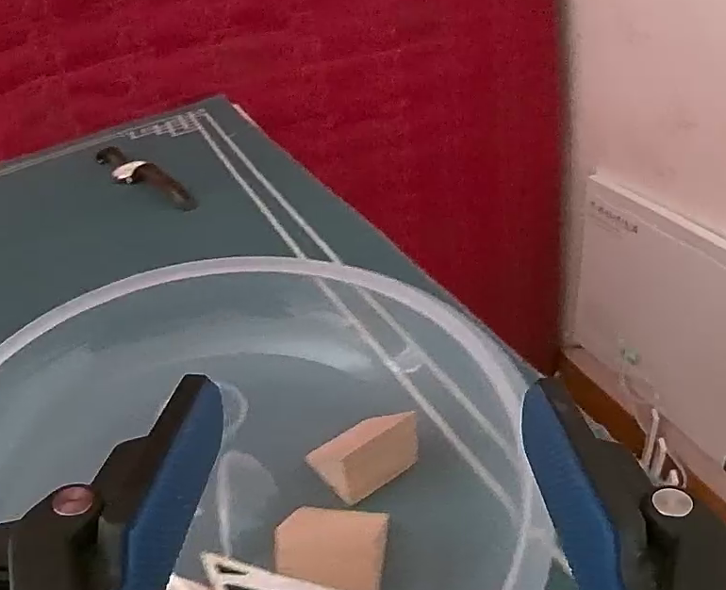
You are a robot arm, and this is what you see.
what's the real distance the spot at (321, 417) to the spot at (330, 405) 7 mm
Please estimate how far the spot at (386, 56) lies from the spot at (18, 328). 541 mm
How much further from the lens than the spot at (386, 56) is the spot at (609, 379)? 266 mm
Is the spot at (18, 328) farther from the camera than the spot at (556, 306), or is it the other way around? the spot at (556, 306)
